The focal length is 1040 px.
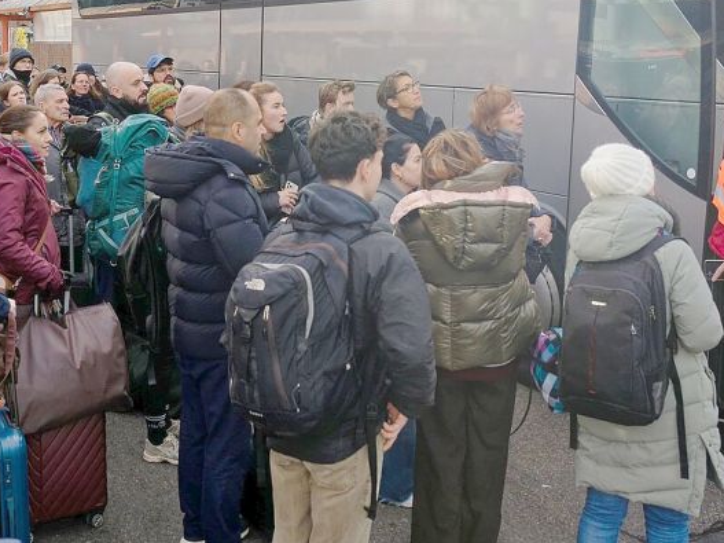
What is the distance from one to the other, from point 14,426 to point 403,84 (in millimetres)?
3130

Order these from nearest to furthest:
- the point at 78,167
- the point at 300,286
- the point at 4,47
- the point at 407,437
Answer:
the point at 300,286 → the point at 407,437 → the point at 78,167 → the point at 4,47

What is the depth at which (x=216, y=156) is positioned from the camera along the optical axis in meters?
3.74

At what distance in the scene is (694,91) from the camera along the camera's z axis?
5664mm

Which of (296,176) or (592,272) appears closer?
(592,272)

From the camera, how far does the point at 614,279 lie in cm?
349

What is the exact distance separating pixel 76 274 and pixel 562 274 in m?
3.07

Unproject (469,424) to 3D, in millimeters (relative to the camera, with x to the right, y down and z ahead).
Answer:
(404, 582, 4047)

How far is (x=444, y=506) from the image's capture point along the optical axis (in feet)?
13.3

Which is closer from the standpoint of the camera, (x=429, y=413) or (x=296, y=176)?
(x=429, y=413)

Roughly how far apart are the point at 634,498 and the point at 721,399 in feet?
6.68

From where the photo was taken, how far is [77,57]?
14007mm

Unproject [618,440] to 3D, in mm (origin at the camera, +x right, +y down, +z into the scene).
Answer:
(864, 571, 3640)

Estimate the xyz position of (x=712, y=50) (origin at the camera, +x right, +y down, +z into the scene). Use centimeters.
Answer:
(177, -113, 546)

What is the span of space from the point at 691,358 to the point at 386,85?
9.52 feet

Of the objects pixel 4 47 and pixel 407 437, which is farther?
pixel 4 47

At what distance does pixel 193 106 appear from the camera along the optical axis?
492cm

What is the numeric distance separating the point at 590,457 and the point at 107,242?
3.04 meters

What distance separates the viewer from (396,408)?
3217mm

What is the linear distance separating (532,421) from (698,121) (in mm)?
1894

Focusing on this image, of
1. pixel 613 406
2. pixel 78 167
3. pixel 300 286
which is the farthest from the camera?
pixel 78 167

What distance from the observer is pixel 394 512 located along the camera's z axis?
477cm

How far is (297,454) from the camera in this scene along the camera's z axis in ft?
10.2
